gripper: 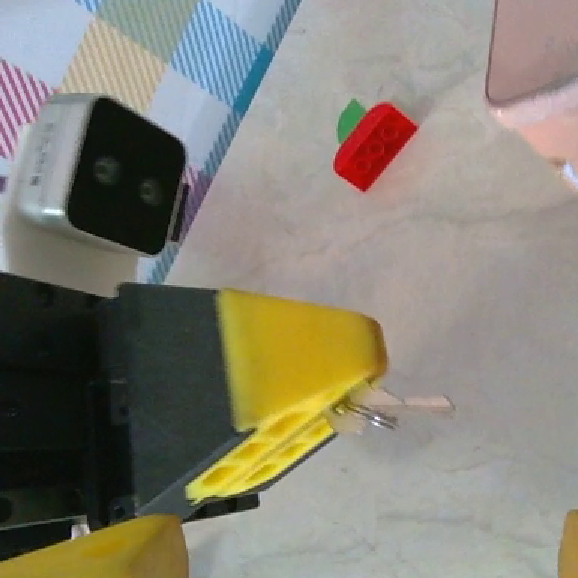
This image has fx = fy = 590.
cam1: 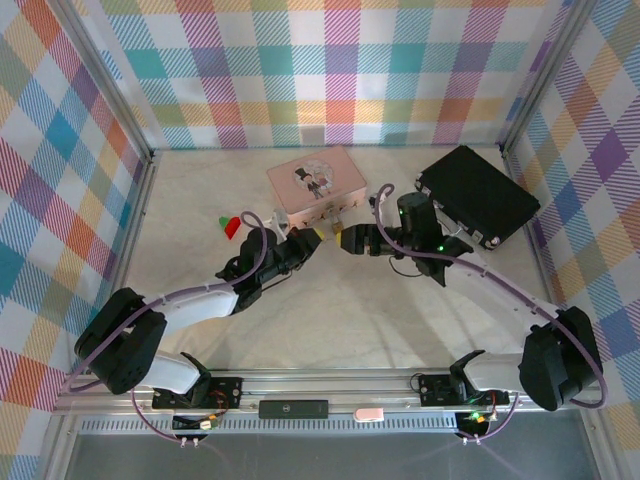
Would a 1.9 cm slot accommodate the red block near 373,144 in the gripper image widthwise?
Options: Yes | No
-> No
